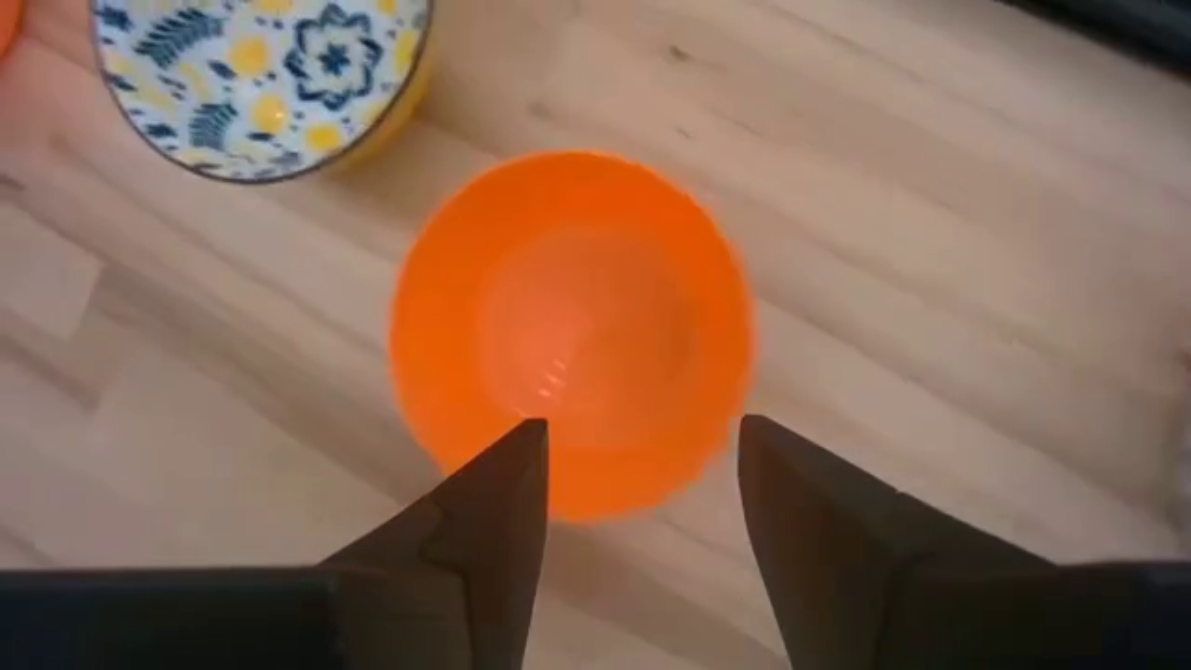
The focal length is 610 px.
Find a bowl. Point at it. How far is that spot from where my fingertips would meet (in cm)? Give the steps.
Where the fingertips would meet: at (649, 442), depth ≈ 10.9 cm
Bowl: at (572, 326), depth ≈ 23.8 cm
Ahead = object depth - fingertip depth = 23.8 - 10.9 = 12.9 cm
Right of the fingertips ≈ -1.8 cm
Down from the fingertips ≈ -2.4 cm
Total distance = √(ahead² + right² + down²) = √(12.9² + (-1.8)² + (-2.4)²) = 13.2 cm
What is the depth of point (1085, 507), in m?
0.216
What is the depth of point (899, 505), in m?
0.072
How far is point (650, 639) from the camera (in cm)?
23.8
